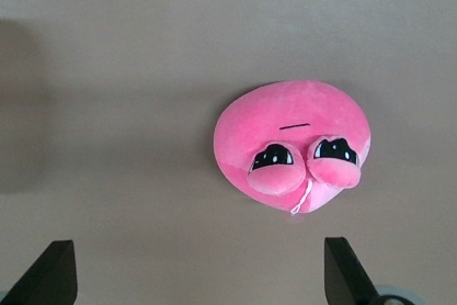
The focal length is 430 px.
What is the current distance between the fingertips and the pink toy? I need it in cm.
30.7
